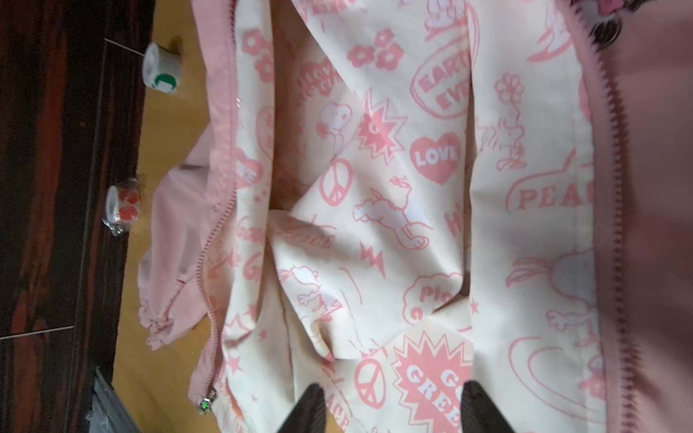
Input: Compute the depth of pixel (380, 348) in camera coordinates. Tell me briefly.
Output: The range from the camera to pixel (380, 348) is 19.2 cm.
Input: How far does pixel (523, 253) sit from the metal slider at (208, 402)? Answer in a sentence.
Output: The actual distance between the metal slider at (208, 402) and pixel (523, 253) is close to 36.0 cm.
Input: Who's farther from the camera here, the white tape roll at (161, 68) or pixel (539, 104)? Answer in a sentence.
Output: Ranking the white tape roll at (161, 68) and pixel (539, 104) by depth, the farther comes out as the white tape roll at (161, 68).
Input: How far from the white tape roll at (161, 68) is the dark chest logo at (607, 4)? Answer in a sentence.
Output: The dark chest logo at (607, 4) and the white tape roll at (161, 68) are 48.7 cm apart.
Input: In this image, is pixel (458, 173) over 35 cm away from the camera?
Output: no
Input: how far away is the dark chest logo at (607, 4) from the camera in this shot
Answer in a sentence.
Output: Looking through the camera, the dark chest logo at (607, 4) is about 13.2 cm away.
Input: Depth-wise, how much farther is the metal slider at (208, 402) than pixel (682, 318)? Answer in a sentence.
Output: The extra depth of the metal slider at (208, 402) over pixel (682, 318) is 24.9 cm.
